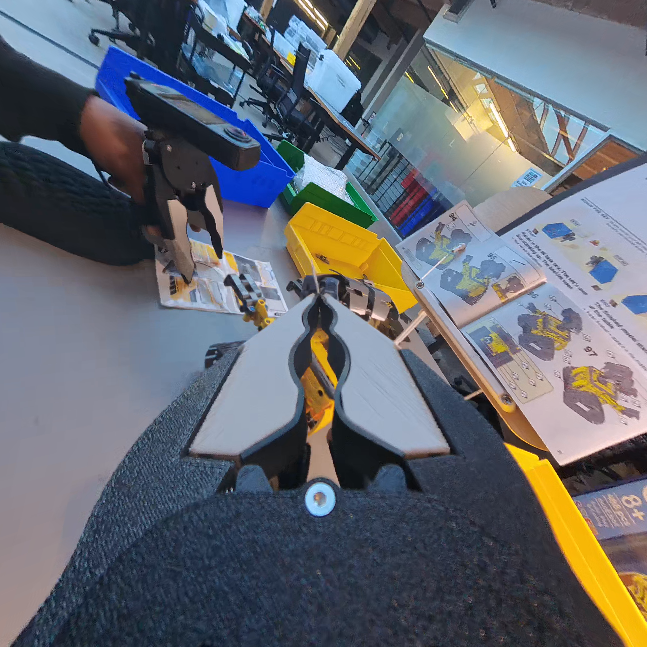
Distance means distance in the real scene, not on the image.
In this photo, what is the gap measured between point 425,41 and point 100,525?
286.51 inches

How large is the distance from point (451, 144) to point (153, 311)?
17.873 feet

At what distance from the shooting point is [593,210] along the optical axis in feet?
1.209

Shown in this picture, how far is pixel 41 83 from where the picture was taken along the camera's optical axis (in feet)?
0.792

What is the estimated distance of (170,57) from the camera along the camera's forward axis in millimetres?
2104

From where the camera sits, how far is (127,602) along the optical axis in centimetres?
4.0

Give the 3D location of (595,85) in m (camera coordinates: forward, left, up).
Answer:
(3.074, -3.085, 2.700)

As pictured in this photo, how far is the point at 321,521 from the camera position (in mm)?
51

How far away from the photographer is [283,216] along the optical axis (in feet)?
2.224

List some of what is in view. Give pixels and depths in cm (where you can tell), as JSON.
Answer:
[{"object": "open instruction booklet", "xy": [525, 297], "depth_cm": 36.0}, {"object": "sheet", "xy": [224, 290]}]

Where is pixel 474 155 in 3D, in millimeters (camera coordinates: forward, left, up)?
(4072, -2262, 2525)

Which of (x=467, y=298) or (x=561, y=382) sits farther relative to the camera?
(x=467, y=298)

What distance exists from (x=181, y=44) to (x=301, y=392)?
2.985m

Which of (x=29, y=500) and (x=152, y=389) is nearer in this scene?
(x=29, y=500)

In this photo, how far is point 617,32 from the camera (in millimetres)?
2987

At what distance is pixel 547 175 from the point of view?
11.116 feet

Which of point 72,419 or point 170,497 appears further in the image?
point 72,419

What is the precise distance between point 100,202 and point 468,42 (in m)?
6.339
